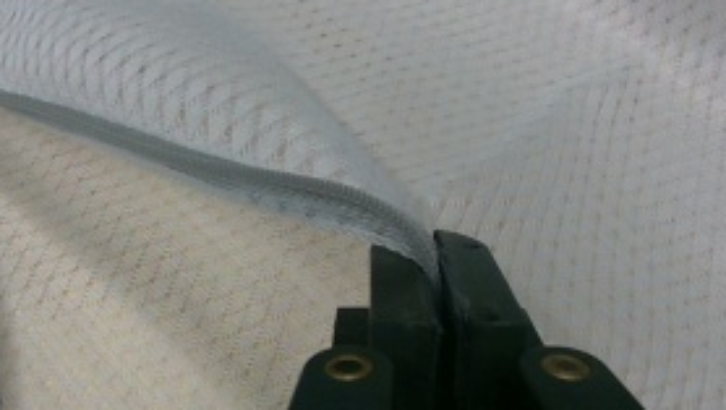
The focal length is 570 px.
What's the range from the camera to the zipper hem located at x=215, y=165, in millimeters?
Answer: Approximately 172 millimeters.
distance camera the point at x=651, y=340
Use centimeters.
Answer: Approximately 17.4 centimeters.
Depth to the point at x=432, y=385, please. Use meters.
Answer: Approximately 0.077 meters.
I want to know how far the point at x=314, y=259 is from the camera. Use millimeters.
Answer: Approximately 179 millimeters.
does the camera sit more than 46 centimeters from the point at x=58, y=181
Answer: No.
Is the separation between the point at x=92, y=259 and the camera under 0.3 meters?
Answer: Yes.
